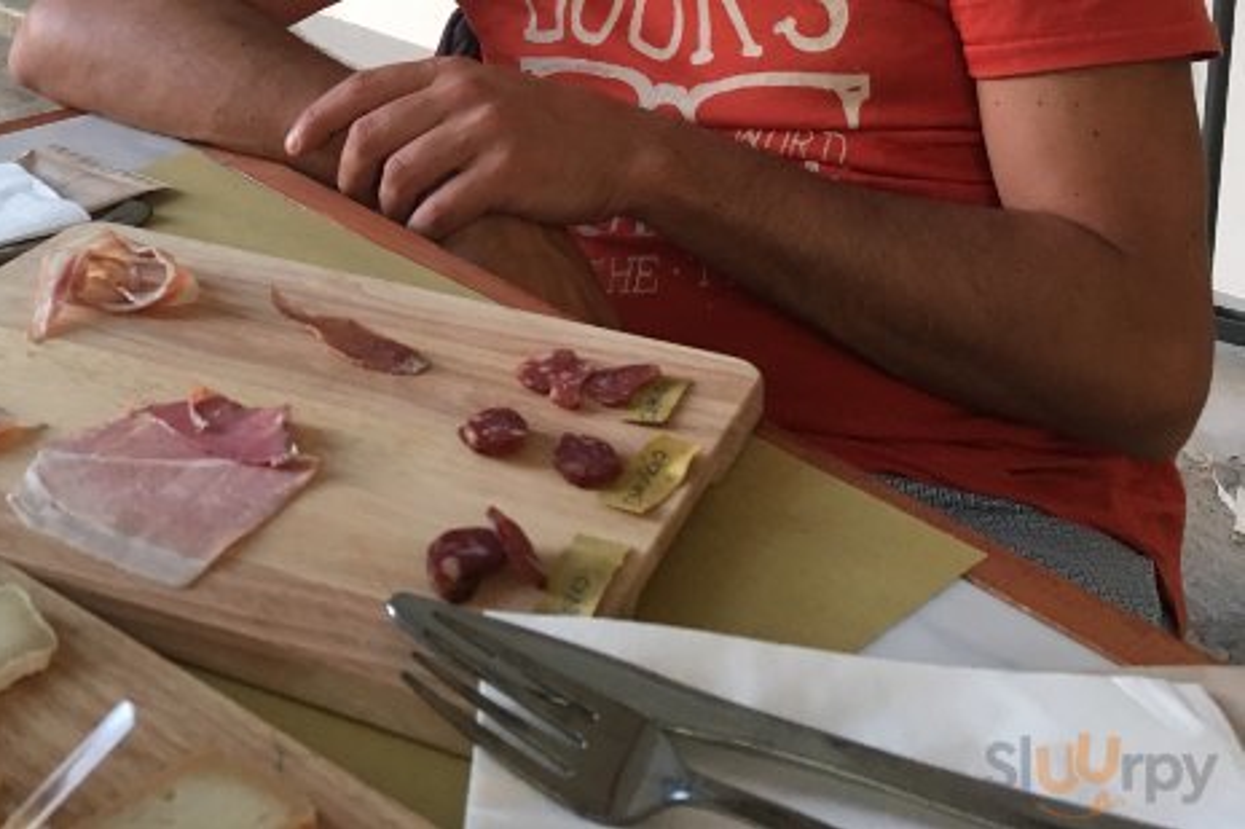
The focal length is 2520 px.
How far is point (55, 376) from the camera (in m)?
0.91
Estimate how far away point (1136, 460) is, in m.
1.08
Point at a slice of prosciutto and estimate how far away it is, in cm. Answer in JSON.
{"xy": [165, 484], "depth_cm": 84.6}
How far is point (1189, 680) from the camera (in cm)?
77.1
